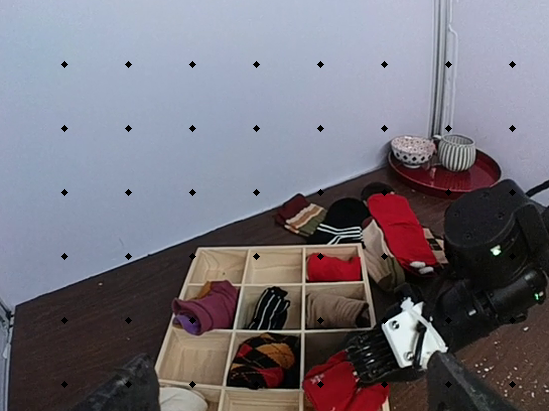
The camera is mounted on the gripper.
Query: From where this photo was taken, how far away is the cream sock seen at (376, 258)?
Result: Approximately 20.9 in
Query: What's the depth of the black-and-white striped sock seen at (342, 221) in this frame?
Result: Approximately 24.9 in
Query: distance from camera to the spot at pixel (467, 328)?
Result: Approximately 9.4 in
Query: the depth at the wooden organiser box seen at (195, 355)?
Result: Approximately 16.9 in
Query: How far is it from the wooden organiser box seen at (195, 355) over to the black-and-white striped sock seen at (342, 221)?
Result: Approximately 14.2 in
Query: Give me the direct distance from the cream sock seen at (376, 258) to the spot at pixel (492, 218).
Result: Approximately 13.4 in
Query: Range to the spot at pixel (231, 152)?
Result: Approximately 25.6 in
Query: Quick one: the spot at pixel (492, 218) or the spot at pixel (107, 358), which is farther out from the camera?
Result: The spot at pixel (107, 358)
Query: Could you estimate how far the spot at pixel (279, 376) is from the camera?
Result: Approximately 13.7 in
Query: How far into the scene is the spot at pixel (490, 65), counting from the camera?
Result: Approximately 27.4 in
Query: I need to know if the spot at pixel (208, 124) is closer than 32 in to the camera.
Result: Yes
